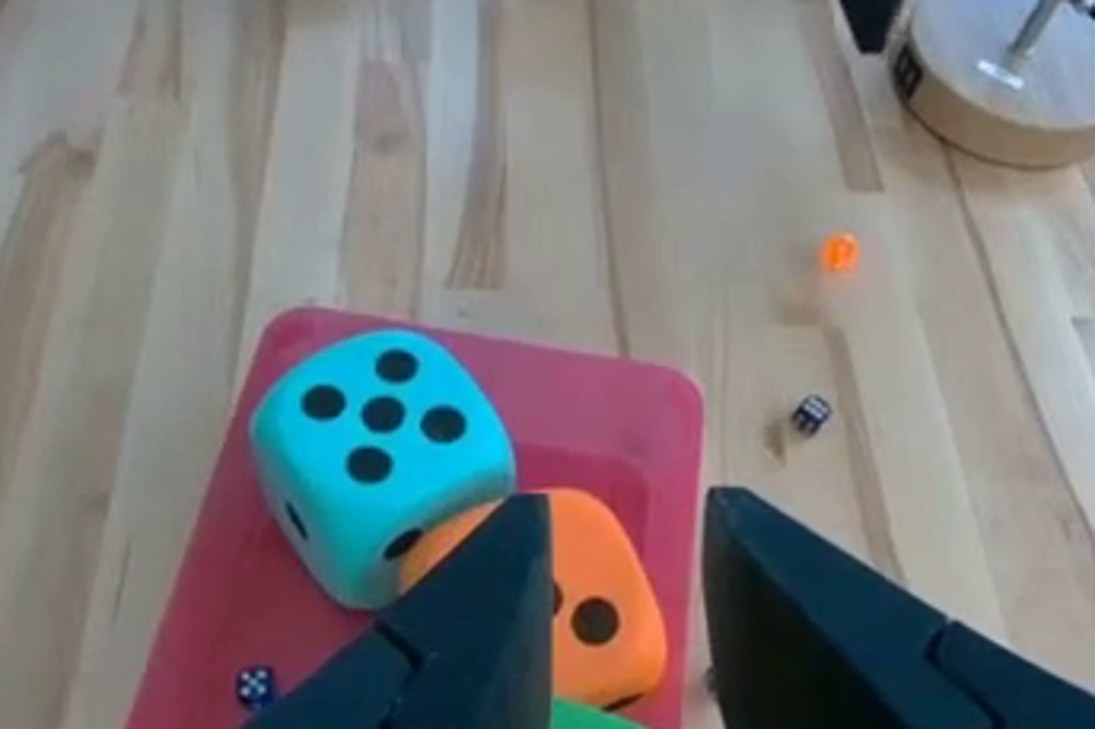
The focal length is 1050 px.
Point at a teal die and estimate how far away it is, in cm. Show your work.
Pixel: (380, 440)
Opposite edges: (293, 368), (435, 523)
Apparent span = sqrt((435 - 293)**2 + (523 - 368)**2) = 210 px
Actual span ~ 8.2 cm
Distance from the camera = focal length * actual span / apparent span = 1050 * 8.2 / 210 = 41.0 cm
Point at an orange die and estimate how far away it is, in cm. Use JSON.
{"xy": [606, 644], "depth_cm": 35.7}
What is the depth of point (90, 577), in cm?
43.3
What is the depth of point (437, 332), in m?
0.455
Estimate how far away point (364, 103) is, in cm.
59.8
